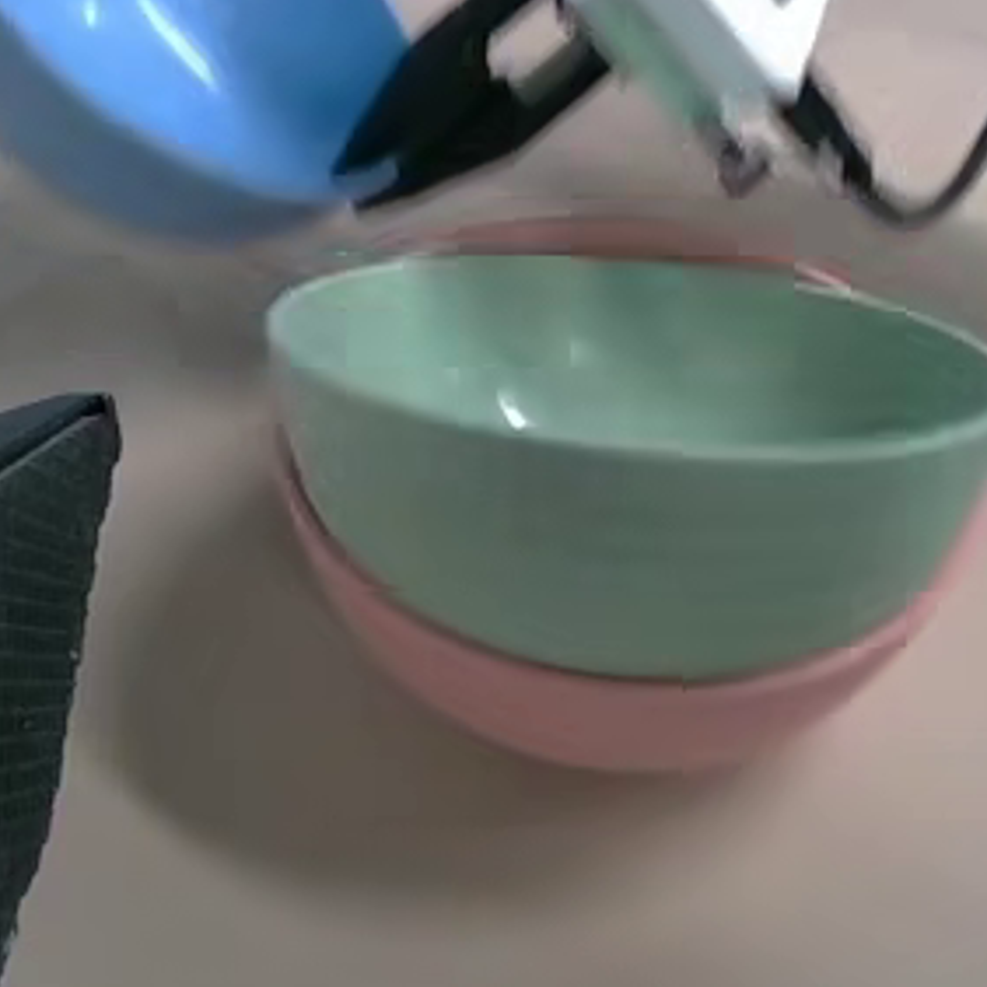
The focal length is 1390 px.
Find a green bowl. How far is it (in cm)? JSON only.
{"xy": [610, 467], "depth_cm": 19.3}
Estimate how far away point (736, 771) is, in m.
0.262
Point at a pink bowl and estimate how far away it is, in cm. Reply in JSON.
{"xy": [540, 712], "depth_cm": 22.0}
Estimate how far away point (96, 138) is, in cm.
29.1
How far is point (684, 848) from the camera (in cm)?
25.0
